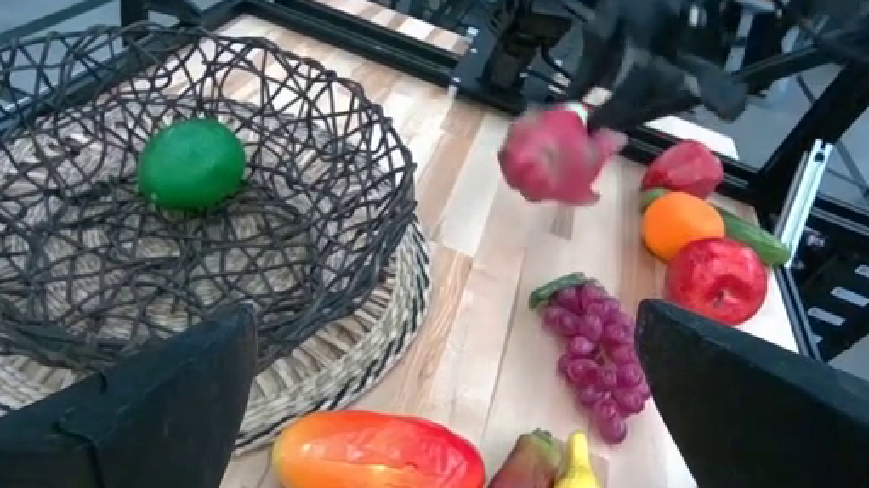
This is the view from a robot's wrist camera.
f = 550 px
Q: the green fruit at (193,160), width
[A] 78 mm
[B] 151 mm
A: [A]
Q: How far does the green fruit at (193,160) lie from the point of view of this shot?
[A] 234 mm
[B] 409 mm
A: [B]
